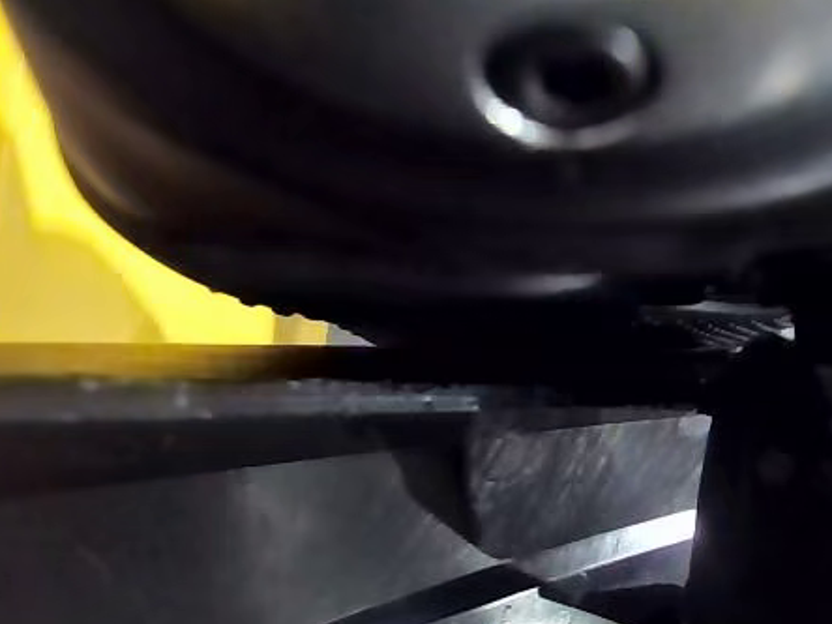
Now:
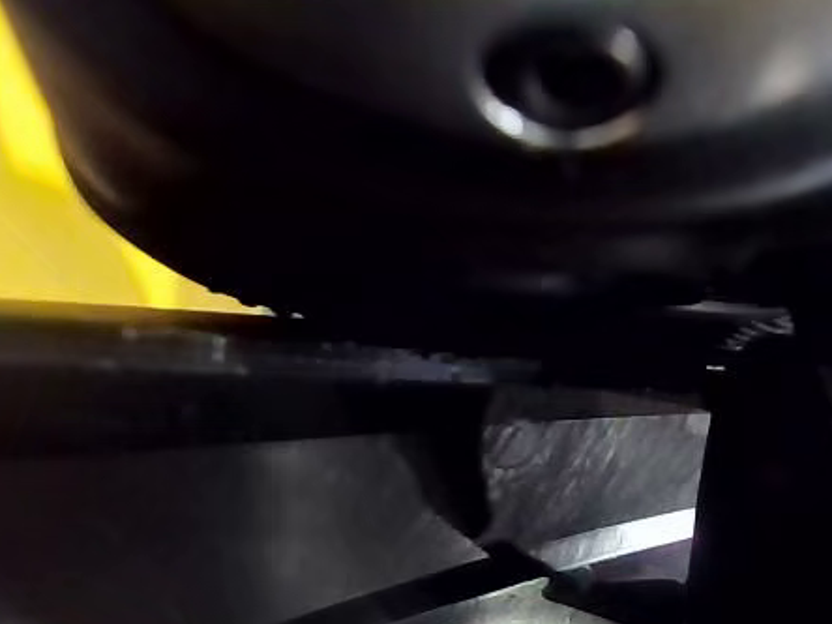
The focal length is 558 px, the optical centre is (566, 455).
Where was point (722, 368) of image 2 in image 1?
on the gripper
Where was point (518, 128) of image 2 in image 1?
moved
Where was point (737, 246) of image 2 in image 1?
on the gripper
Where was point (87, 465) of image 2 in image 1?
moved
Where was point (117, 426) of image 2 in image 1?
moved
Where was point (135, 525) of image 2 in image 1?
moved
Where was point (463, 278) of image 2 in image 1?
on the gripper
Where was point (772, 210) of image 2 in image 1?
on the gripper
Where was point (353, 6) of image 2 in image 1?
on the gripper
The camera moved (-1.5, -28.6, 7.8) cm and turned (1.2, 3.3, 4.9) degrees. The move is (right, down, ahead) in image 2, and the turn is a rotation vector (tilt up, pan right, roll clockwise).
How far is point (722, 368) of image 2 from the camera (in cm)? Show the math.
Match in image 1: it moves with the camera, so can't triangulate
Depth by eye ~ 6.3 cm
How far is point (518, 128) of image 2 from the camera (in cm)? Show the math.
Match in image 1: it moved, so can't triangulate
Depth by eye ~ 5.2 cm
